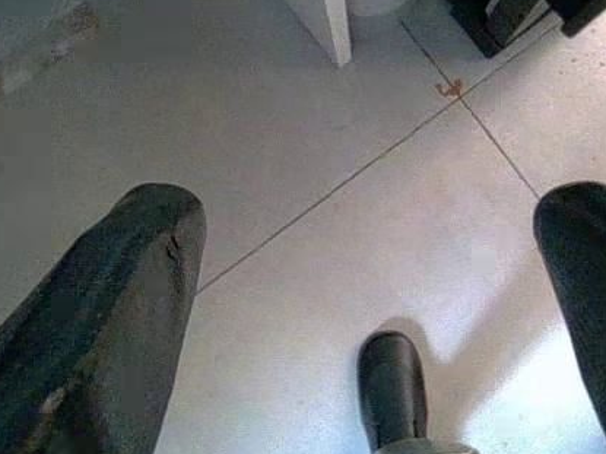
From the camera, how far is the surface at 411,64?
66 cm.
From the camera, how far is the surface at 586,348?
9 cm.
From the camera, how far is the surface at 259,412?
66 cm.
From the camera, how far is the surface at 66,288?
7 cm.
